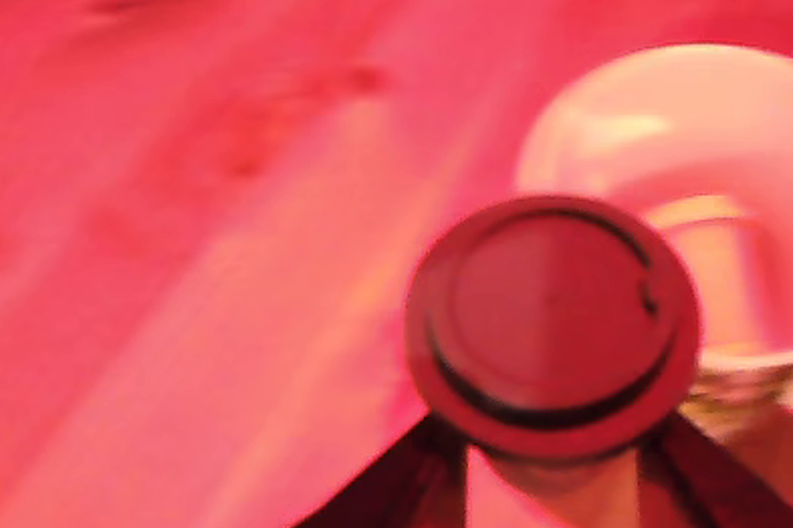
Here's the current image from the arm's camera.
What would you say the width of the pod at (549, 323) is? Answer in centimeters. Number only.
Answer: 3.2
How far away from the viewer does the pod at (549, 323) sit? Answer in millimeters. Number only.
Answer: 96
